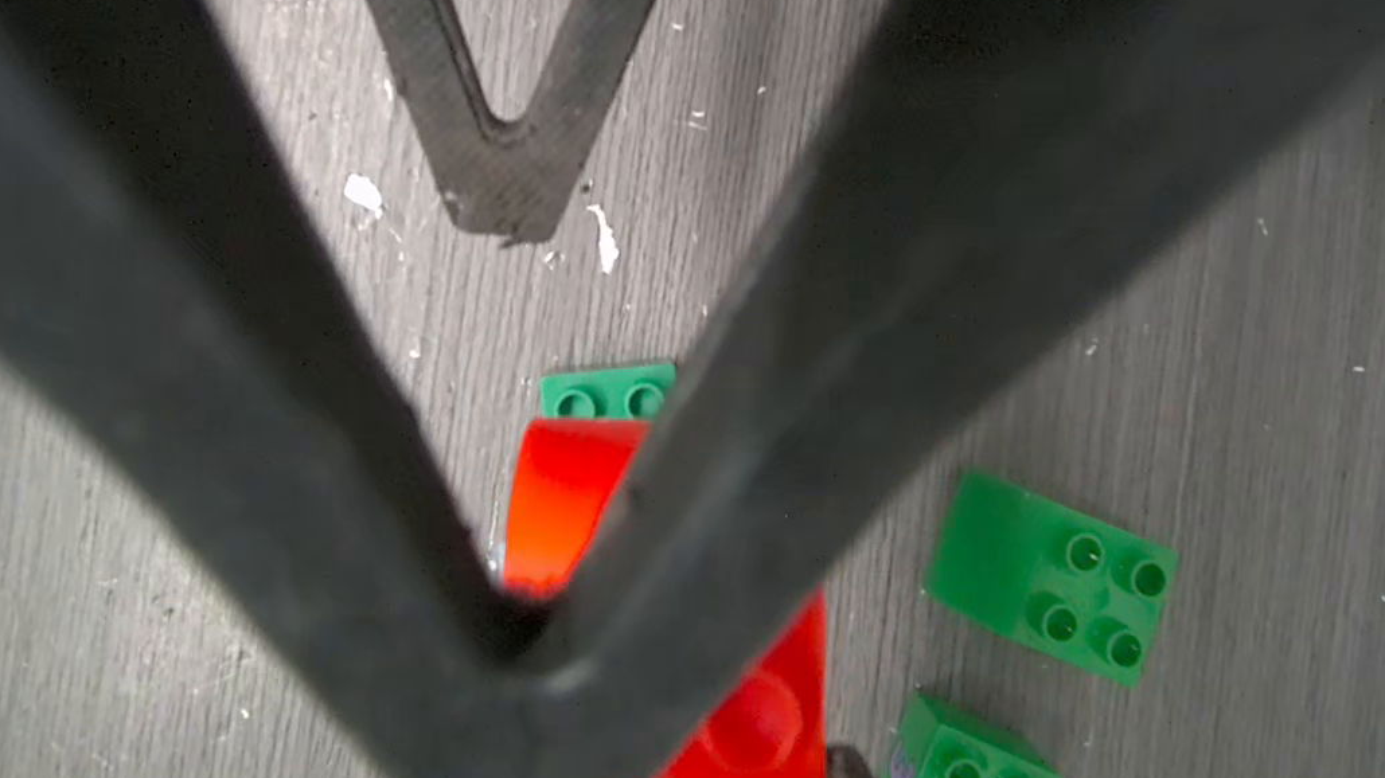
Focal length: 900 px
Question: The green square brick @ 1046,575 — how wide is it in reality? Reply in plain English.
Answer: Something like 3.1 centimetres.

